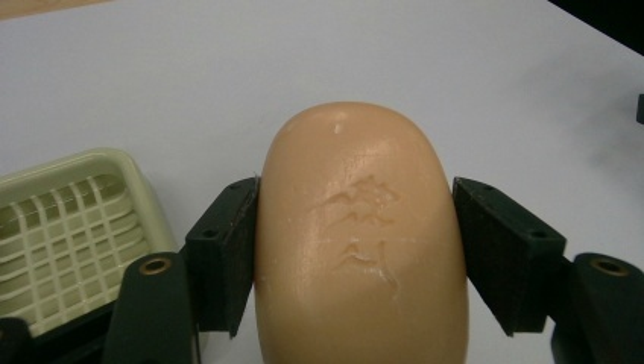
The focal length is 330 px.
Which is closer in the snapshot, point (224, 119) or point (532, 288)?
point (532, 288)

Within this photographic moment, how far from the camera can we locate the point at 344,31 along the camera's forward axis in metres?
0.324

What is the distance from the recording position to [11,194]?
0.165 m

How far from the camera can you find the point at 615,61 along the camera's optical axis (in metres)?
0.357

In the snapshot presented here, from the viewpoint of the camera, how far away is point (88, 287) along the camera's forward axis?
15.8cm

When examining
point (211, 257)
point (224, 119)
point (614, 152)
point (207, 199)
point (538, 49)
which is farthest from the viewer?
point (538, 49)

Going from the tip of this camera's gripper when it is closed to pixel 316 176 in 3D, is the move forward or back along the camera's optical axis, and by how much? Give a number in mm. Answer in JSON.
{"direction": "back", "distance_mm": 30}

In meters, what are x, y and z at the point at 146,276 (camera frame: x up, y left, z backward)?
(-0.018, 0.034, -0.063)

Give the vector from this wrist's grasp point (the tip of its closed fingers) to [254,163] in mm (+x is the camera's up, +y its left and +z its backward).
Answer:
(21, 56, -112)

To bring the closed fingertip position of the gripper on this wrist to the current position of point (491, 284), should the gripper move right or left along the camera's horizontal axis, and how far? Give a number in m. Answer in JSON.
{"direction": "right", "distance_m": 0.031}

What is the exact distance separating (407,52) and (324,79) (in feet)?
0.319

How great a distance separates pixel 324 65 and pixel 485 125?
0.147 m

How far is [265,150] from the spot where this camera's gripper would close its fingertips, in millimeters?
133

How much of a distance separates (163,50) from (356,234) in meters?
0.273

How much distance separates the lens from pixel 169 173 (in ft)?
0.699

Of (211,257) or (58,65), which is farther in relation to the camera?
(58,65)

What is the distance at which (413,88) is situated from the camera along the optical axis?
0.290 meters

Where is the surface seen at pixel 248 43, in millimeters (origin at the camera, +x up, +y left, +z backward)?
(125, 67, -296)

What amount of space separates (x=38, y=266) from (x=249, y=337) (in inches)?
4.25

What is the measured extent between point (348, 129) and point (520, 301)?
0.057 m

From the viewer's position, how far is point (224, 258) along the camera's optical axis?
0.068 meters

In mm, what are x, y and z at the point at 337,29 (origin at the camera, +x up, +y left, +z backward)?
(151, -15, -324)

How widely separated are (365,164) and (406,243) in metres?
0.022

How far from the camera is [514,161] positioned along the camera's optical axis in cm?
25.8

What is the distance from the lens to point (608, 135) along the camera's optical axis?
28.9cm

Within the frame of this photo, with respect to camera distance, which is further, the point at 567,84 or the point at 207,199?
the point at 567,84

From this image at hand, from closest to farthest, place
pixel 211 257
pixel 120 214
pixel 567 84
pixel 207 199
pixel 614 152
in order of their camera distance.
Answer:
1. pixel 211 257
2. pixel 120 214
3. pixel 207 199
4. pixel 614 152
5. pixel 567 84
